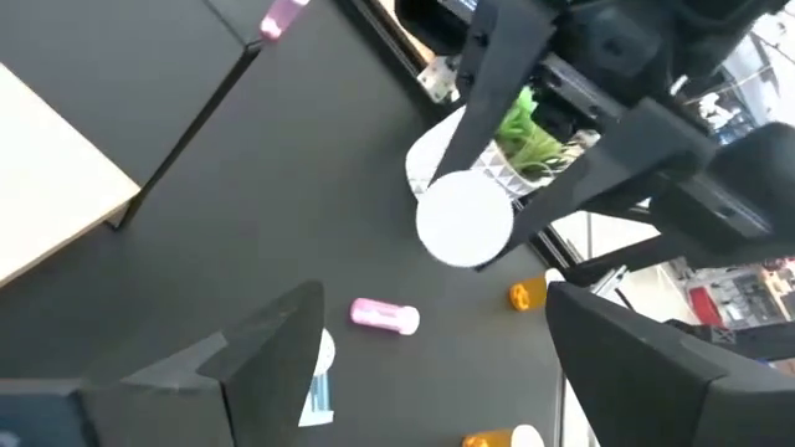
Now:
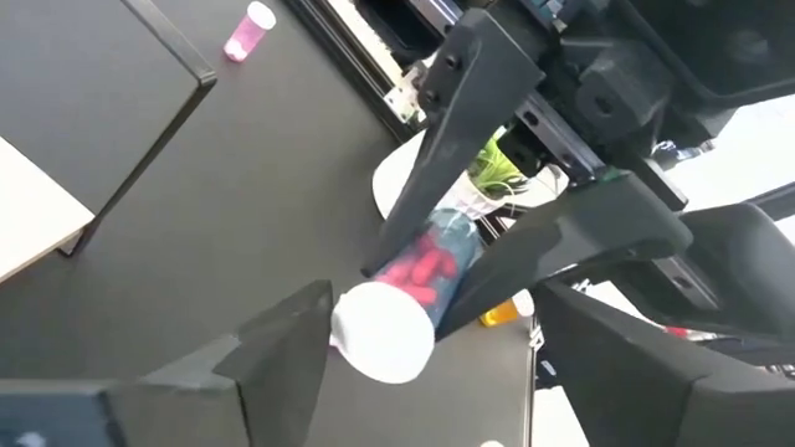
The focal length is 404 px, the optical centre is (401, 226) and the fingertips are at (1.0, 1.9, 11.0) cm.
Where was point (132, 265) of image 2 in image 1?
[175, 239]
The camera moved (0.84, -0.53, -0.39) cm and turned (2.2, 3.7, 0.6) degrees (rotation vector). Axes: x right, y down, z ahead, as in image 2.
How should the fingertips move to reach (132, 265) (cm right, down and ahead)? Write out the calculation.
Match in image 1: (175, 239)
Lens distortion: small
With the camera's turn undone = (175, 239) rotated by (-2.2, -3.7, -0.6) degrees = (139, 258)
Parallax in x = 139 - 132 = 7 px, too small to triangulate
Depth ≈ 27.3 cm
Right of the camera ≈ -18.4 cm
Down from the camera ≈ 2.6 cm
Offset = (right, down, depth) - fingertips = (-18.4, 2.6, 27.3) - (1.0, 1.9, 11.0) = (-19.4, 0.7, 16.3) cm
Is that point where the fingertips would close? no
